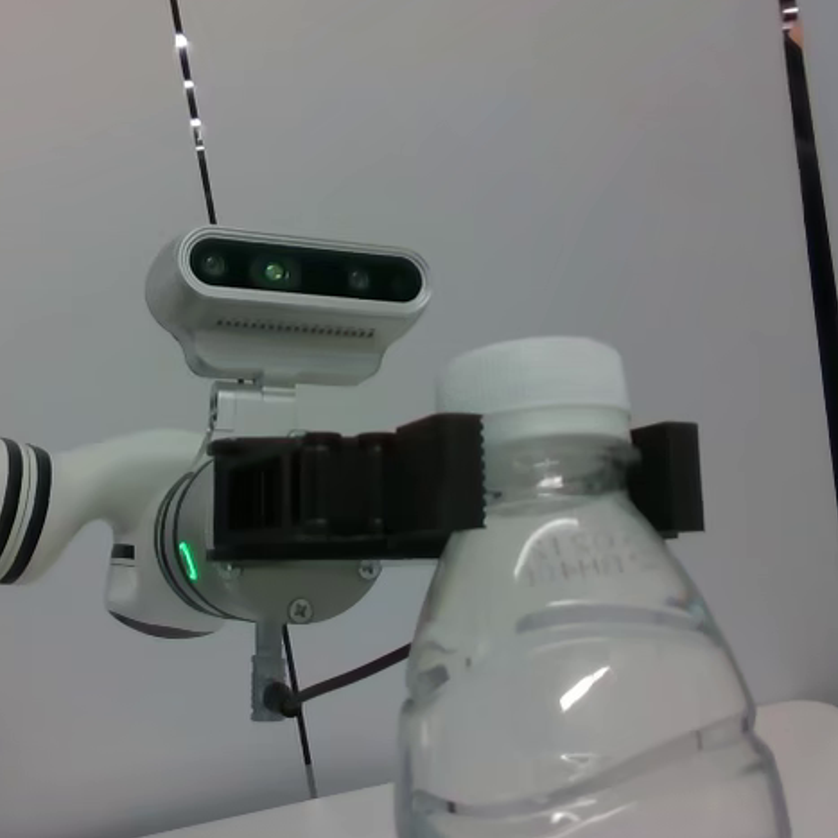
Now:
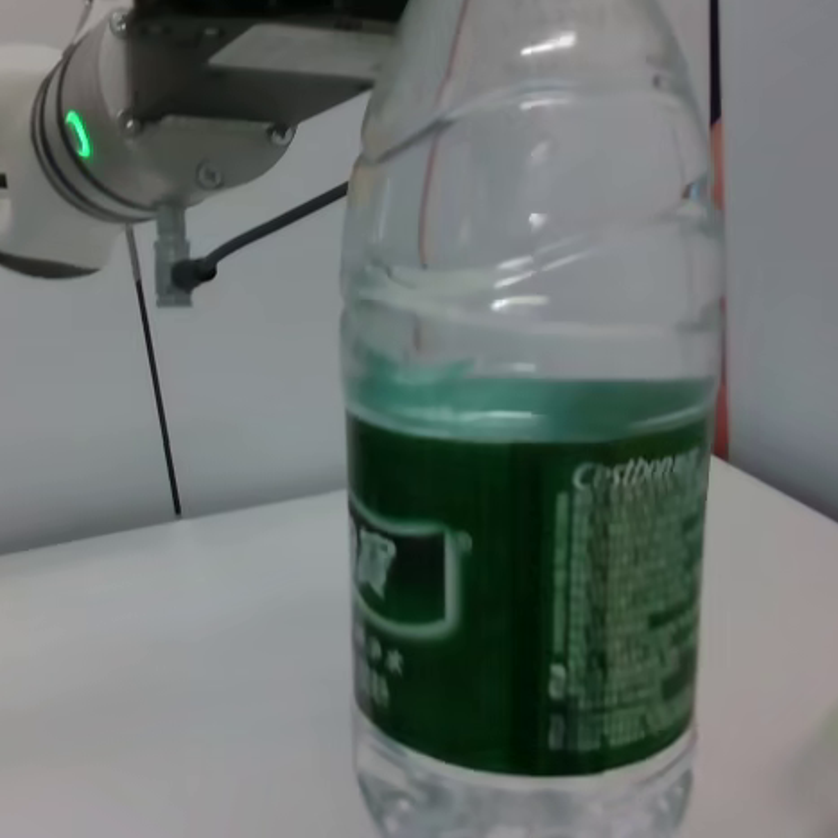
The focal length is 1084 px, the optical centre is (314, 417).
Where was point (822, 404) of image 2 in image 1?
out of view
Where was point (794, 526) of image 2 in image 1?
out of view
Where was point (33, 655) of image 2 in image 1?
out of view
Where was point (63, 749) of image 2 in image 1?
out of view
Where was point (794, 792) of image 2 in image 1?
out of view
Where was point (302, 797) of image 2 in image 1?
out of view
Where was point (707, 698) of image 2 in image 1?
out of view
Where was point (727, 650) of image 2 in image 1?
out of view
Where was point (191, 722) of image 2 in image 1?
out of view
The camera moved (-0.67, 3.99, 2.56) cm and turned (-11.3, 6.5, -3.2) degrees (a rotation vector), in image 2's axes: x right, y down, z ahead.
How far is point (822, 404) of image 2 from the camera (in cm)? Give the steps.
Same point in image 1: out of view, so can't triangulate
Depth ≈ 72.3 cm
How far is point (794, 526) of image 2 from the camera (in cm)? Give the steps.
Same point in image 1: out of view, so can't triangulate
Depth ≈ 63.2 cm
